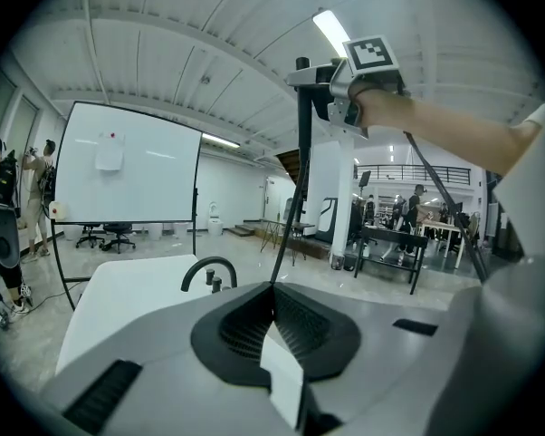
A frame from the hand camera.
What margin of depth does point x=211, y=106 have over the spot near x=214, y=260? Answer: 1.70 m.
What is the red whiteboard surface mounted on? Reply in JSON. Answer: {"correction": "The whiteboard surface is white, not red", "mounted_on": "a dark frame with legs"}
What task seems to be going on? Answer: Unclear; perhaps handling or adjusting a hand-held gripper
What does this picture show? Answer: A fisheye view of a bright, white-walled workspace with a whiteboard on a stand, people and tables in the background, an arm reaching in toward a device with a square black-and-white marker, and a grey gripper in the foreground.
